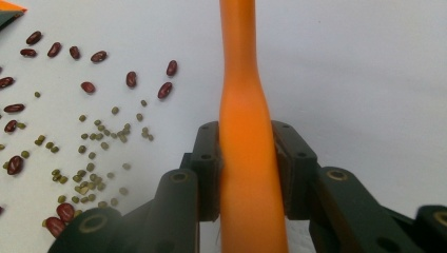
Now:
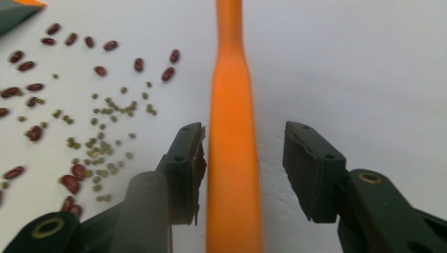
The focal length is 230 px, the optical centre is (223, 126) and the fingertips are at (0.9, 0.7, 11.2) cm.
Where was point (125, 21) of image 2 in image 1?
[115, 27]
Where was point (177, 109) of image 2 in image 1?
[177, 132]
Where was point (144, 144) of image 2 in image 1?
[141, 177]
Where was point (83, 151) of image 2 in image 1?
[71, 186]
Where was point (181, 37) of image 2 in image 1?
[180, 44]
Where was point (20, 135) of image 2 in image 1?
[0, 167]
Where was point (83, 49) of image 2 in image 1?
[69, 61]
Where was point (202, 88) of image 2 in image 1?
[205, 106]
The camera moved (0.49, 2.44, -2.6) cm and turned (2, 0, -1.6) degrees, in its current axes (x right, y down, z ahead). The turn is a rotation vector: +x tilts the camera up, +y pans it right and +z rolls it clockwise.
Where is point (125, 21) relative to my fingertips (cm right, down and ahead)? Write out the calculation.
In image 1: (115, 27)
Lens distortion: small
With the camera's turn undone = (115, 27) rotated by (-2, 0, 1.6) degrees = (119, 33)
Parallax in y = 33 − 21 = 12 px
Pixels from centre = 33 − 126 = -93 px
Depth = (focal length × move down − pixels from centre × move ahead) / parallax = (230 × 2.44 − (-93) × (-2.6)) / 12 = (561.2 − 241.8) / 12 = 319.4 / 12 = 26.6 cm
Right of the camera = (x − centre x) × depth / focal length = (125 − 223) × 26.6 / 230 = -11.3 cm
Down from the camera = (y − centre y) × depth / focal length = (21 − 126) × 26.6 / 230 = -12.1 cm
From the fingertips = (right, down, depth) − fingertips = (-11.3, -12.1, 26.6) − (0.9, 0.7, 11.2) = (-12.2, -12.8, 15.4) cm
Would closing now pinch that exact spot? no
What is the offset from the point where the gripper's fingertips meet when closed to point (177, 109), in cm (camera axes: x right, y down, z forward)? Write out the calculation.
In image 1: (177, 132)
Lens distortion: small
With the camera's turn undone = (177, 132) rotated by (-2, 0, 1.6) degrees = (177, 139)
Parallax in y = 139 − 109 = 30 px
Pixels from centre = 139 − 126 = 13 px
Depth = (focal length × move down − pixels from centre × move ahead) / parallax = (230 × 2.44 − 13 × (-2.6)) / 30 = (561.2 − (-33.8)) / 30 = 595 / 30 = 19.8 cm
Right of the camera = (x − centre x) × depth / focal length = (177 − 223) × 19.8 / 230 = -4.0 cm
Down from the camera = (y − centre y) × depth / focal length = (109 − 126) × 19.8 / 230 = -1.5 cm
From the fingertips = (right, down, depth) − fingertips = (-4.0, -1.5, 19.8) − (0.9, 0.7, 11.2) = (-4.9, -2.2, 8.6) cm
Would closing now pinch that exact spot? no
